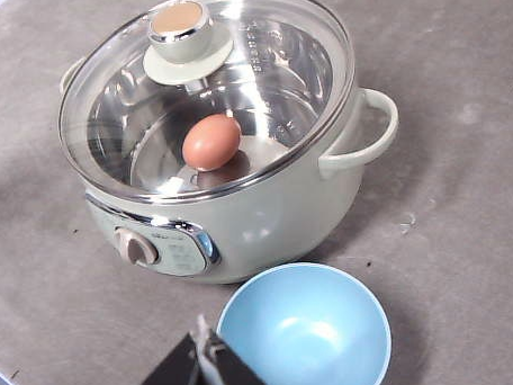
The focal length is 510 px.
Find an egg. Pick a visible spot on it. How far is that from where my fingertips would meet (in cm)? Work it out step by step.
Where the fingertips would meet: pixel (202, 344), depth ~ 13.4 cm
Egg: pixel (212, 141), depth ~ 43.7 cm
Forward = object depth - fingertip depth = 43.7 - 13.4 = 30.3 cm
Right of the fingertips ~ 0.8 cm
Down from the fingertips ~ -11.6 cm
Straight-line distance = sqrt(forward**2 + right**2 + down**2) = sqrt(30.3**2 + 0.8**2 + (-11.6)**2) = 32.5 cm
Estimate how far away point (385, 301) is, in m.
0.408
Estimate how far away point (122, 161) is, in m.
0.452
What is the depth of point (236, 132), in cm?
44.9
